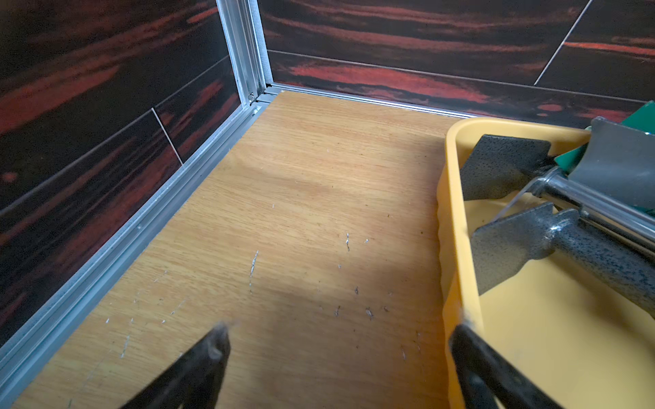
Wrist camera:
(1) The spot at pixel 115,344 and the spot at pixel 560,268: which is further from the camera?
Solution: the spot at pixel 560,268
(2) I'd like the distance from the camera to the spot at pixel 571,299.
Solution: 18.1 centimeters
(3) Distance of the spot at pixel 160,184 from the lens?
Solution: 30.1 centimeters
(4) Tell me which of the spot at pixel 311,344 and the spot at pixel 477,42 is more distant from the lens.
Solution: the spot at pixel 477,42
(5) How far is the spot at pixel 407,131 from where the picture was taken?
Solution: 32.9 centimeters
